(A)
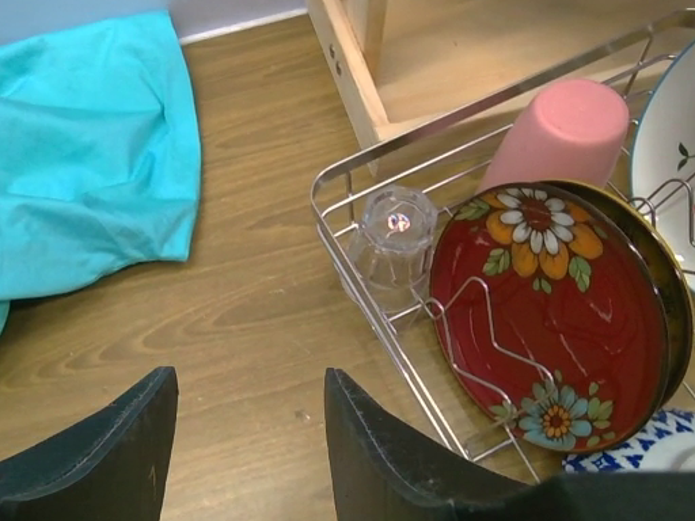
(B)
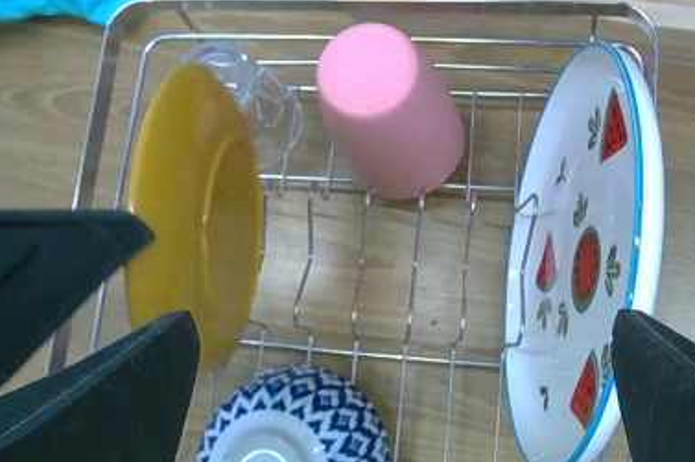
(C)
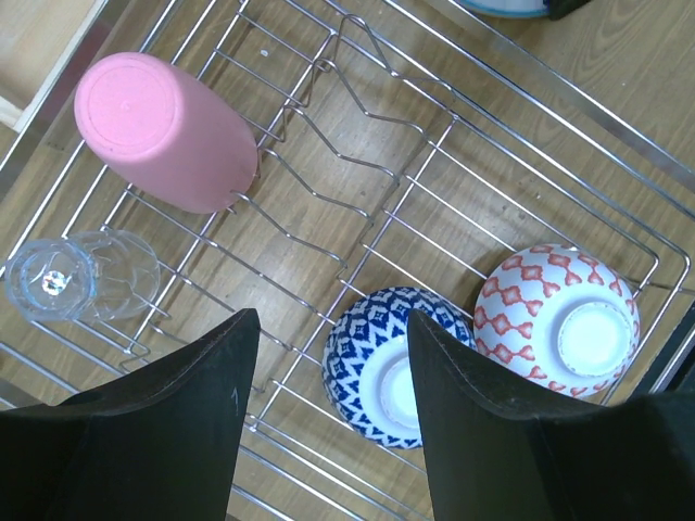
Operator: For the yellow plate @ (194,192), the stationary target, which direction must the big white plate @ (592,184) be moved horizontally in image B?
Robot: Left.
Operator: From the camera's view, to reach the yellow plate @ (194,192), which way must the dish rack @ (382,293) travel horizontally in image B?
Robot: Left.
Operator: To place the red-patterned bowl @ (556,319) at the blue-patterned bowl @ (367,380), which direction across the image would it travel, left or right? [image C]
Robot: Left.
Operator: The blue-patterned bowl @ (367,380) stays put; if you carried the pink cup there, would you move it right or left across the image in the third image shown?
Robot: Right.
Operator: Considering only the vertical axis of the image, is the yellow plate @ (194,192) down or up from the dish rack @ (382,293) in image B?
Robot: Up.
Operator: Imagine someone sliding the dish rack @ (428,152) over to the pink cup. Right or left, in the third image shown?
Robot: Left.
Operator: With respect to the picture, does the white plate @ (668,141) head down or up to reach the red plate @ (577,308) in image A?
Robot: Down.
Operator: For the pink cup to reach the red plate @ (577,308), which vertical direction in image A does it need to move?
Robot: Down.
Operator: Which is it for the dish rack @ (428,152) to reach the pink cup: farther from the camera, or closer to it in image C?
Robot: Closer.
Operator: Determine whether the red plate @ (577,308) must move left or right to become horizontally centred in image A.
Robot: Left.
